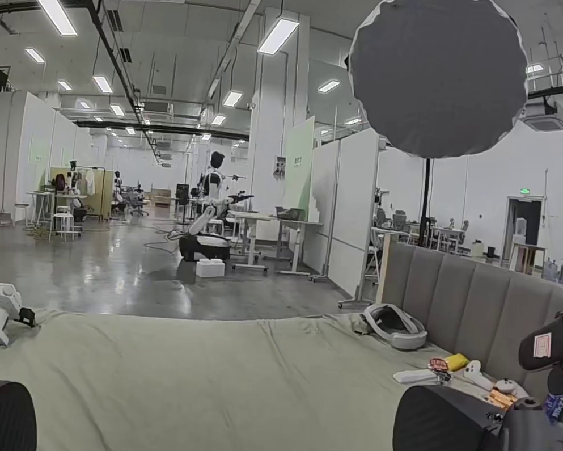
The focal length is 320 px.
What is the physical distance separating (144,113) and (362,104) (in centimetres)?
717.2

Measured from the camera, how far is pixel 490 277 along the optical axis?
95.5 cm

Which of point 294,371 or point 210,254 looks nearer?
point 294,371

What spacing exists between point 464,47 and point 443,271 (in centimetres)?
91.0

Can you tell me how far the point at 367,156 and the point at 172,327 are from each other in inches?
106.86

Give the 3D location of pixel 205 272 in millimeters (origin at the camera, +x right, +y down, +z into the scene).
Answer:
(-885, 557, 3686)

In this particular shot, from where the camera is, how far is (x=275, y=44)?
15.346 feet

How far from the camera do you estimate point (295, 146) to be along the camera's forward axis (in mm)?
4897

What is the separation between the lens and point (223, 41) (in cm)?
672.2

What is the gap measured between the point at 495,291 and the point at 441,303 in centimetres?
24.8

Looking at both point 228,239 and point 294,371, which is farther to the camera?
point 228,239

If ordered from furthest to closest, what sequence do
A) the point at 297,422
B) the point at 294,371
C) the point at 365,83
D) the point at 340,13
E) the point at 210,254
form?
the point at 340,13 → the point at 210,254 → the point at 365,83 → the point at 294,371 → the point at 297,422

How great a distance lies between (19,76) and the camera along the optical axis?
528.3 centimetres

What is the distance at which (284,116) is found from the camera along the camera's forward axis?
6609 mm

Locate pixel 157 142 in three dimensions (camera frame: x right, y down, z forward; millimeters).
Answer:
(-2843, -1989, 7002)

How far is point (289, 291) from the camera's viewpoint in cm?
354.6

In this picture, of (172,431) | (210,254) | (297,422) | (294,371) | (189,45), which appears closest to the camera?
(172,431)

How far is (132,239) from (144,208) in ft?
5.214

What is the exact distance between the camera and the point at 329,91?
751.7 cm

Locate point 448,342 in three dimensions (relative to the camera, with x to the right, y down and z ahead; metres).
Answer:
(0.641, 0.425, 1.075)

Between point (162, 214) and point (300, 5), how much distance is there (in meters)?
5.506

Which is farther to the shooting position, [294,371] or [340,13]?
[340,13]

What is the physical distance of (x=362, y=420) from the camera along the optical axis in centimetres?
67.6
